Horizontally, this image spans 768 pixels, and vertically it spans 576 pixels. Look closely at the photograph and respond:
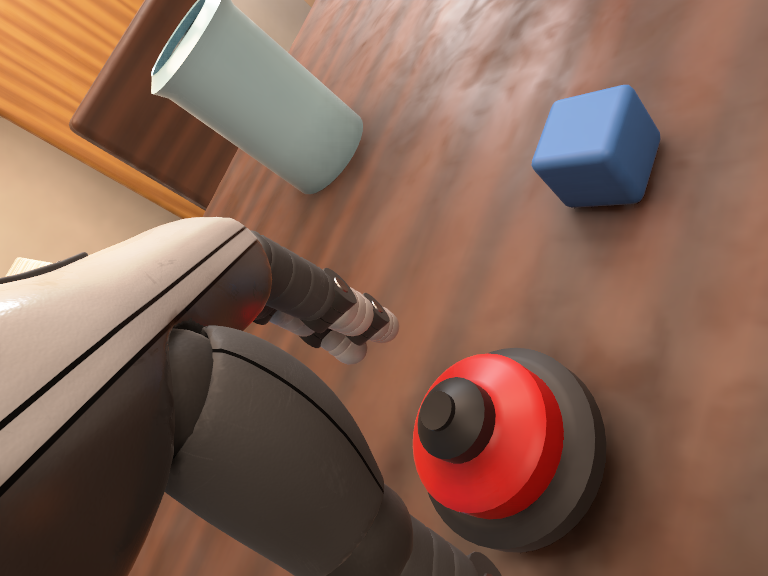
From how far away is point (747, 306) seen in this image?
0.533 ft

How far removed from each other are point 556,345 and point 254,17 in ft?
7.72

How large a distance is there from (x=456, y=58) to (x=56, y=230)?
183.3cm

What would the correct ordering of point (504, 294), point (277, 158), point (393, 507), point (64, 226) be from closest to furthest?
point (393, 507) < point (504, 294) < point (277, 158) < point (64, 226)

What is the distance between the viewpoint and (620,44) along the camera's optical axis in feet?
0.82

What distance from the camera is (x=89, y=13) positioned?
161.9 cm

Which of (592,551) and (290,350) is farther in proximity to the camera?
(290,350)

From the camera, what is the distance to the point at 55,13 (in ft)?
5.13

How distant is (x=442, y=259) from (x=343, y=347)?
8.6cm

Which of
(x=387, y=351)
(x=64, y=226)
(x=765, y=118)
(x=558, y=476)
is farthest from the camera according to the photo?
(x=64, y=226)

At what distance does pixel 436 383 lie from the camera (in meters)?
0.19

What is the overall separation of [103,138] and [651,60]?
90.3 cm

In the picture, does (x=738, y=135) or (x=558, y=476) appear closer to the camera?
(x=558, y=476)

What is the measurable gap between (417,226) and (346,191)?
3.78 inches

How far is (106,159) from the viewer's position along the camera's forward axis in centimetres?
167.4

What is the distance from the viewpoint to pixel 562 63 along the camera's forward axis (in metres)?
0.27

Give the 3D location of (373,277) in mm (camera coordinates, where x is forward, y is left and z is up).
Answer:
(306, 6, 6)

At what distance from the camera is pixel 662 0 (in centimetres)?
24.5

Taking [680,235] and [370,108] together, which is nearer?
[680,235]

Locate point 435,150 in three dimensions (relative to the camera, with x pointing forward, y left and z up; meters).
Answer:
(0.320, -0.031, 0.084)

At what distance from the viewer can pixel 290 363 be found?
0.09 m

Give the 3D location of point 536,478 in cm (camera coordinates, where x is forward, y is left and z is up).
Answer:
(15.4, -4.5, -5.6)

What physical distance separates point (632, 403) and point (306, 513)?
12.9 centimetres
